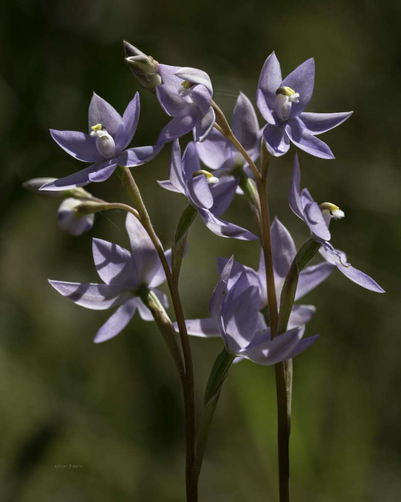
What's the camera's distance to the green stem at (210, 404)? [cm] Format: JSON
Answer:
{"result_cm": 14.8}
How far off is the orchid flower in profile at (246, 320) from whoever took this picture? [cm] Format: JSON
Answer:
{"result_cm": 14.6}
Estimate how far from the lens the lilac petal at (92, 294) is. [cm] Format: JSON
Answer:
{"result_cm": 15.9}
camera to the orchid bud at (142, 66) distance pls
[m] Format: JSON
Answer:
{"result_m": 0.148}
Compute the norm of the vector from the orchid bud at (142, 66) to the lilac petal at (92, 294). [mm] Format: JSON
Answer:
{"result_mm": 55}
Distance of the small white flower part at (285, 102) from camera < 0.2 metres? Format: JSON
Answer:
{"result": true}
